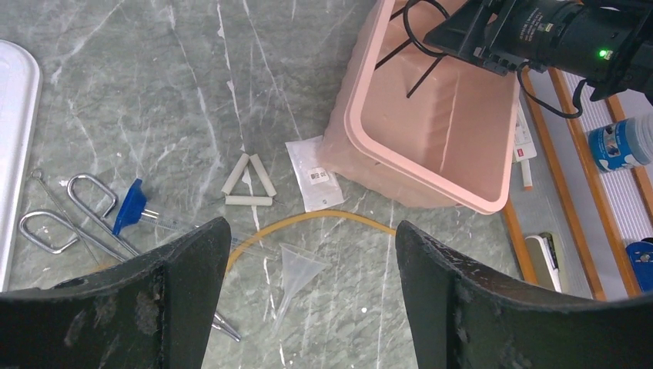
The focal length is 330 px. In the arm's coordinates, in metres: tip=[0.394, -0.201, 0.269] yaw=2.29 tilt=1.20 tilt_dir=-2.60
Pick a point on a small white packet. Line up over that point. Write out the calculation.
Small white packet: pixel (320, 190)
Where the gripper would land: (225, 257)
Gap right in the picture ~ 0.112 m
Gap up in the picture ~ 0.090 m
Picture right, in the arm's axes = (cos(yaw), sin(yaw)) = (cos(2.29), sin(2.29)) = (-0.659, 0.752)
Picture up, in the arm's axes = (-sin(yaw), cos(yaw)) = (-0.752, -0.659)
Move = gap right * picture right + gap up * picture up = 0.112 * (-0.659, 0.752) + 0.090 * (-0.752, -0.659) = (-0.141, 0.025) m
New position = tip + move = (0.394, -0.201) + (-0.141, 0.025) = (0.253, -0.176) m
Length of the move = sqrt((-0.141)**2 + 0.025**2) = 0.143 m
Lined up before the move (within 0.02 m)? 0.143 >= 0.02, so no
